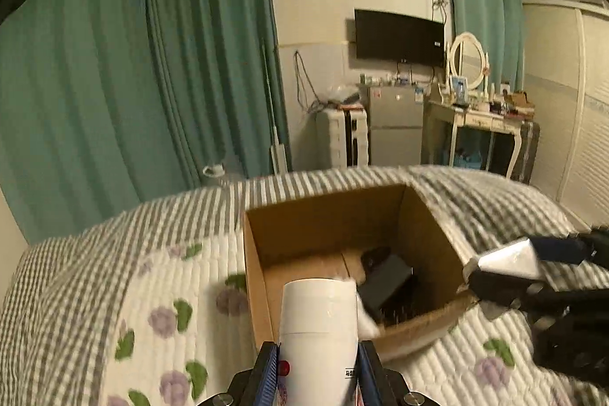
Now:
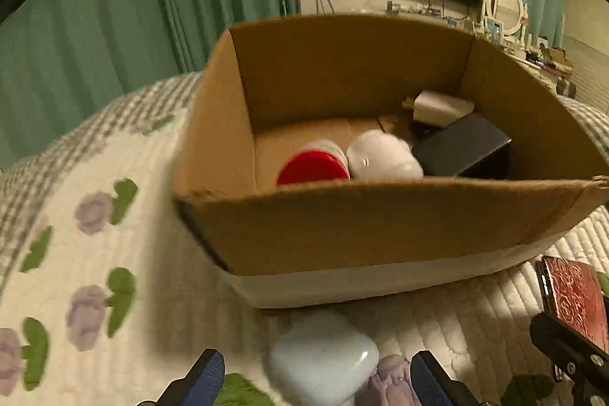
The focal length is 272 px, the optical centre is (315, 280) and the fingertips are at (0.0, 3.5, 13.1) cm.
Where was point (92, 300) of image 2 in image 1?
[176, 380]
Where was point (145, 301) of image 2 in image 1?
[215, 380]
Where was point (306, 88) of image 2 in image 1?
[294, 240]
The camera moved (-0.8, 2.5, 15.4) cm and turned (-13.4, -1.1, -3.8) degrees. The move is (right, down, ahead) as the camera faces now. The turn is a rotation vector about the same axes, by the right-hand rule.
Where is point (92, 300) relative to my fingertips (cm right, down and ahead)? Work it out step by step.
In image 1: (176, 380)
Lens distortion: too large to triangulate
Depth by eye ≈ 14.0 cm
Right of the camera ≈ -15.3 cm
Down from the camera ≈ 1.4 cm
From the fingertips = (right, down, depth) − fingertips = (-15.3, 1.4, 14.0) − (0.0, 3.5, 13.1) = (-15.3, -2.1, 0.9) cm
Between the fingers? no
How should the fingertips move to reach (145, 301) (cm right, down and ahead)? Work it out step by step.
In image 1: (215, 380)
Lens distortion: too large to triangulate
Depth by eye ≈ 14.7 cm
Right of the camera ≈ -10.7 cm
Down from the camera ≈ 1.3 cm
From the fingertips = (right, down, depth) − fingertips = (-10.7, 1.3, 14.7) − (0.0, 3.5, 13.1) = (-10.7, -2.2, 1.6) cm
Between the fingers? no
